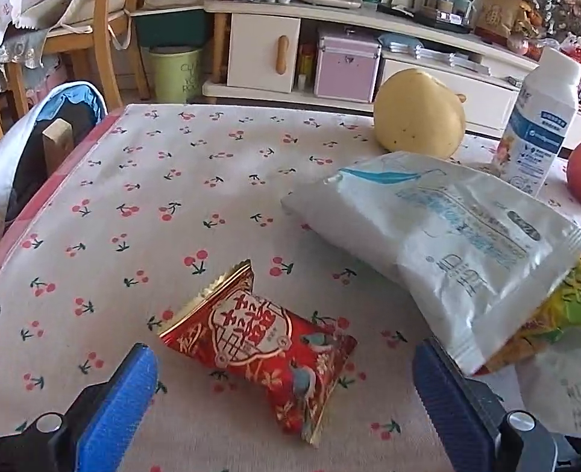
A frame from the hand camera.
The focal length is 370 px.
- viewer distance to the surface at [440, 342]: 11.4 cm
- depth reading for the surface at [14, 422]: 11.2 cm
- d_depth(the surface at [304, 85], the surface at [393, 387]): 116.1 cm
